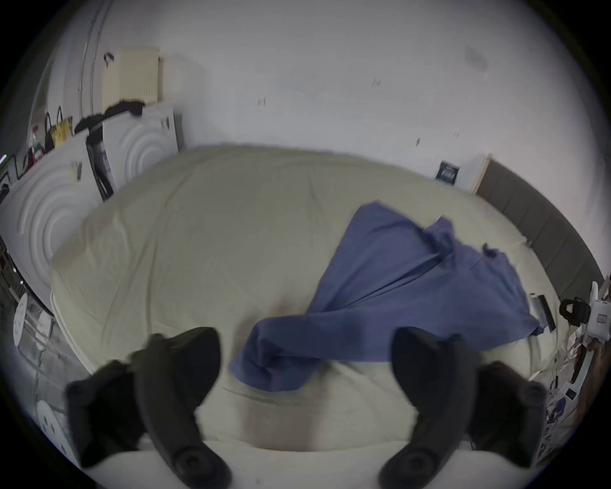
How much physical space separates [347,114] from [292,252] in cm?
94.9

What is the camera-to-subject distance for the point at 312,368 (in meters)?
0.197

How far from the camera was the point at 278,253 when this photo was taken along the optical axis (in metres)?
0.386

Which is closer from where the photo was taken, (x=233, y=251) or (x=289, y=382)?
(x=289, y=382)

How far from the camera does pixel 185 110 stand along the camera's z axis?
2.824 feet

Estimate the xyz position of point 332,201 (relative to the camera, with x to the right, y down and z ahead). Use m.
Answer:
(0.091, -0.147, 0.601)

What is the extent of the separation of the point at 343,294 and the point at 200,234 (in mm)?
368

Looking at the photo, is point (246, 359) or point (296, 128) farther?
point (296, 128)

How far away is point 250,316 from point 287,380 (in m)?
0.122

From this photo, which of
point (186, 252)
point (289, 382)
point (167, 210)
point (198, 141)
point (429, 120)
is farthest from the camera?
point (198, 141)

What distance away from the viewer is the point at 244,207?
20.71 inches

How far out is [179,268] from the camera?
0.321 m

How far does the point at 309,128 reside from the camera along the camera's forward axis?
0.942m

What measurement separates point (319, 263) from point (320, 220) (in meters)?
0.168

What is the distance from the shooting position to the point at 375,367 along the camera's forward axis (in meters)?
0.215

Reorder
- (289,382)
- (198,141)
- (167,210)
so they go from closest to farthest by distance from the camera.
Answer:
(289,382)
(167,210)
(198,141)

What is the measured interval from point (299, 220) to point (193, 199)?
0.396 m

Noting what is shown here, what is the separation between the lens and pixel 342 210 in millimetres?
560

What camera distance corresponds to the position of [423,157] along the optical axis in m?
0.926

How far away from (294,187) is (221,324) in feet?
1.790

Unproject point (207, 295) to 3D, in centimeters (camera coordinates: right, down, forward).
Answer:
(-17.6, 9.1, 28.6)

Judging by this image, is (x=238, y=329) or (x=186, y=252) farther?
(x=186, y=252)

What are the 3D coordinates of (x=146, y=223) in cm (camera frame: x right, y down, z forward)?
(-50.4, -6.9, 42.7)
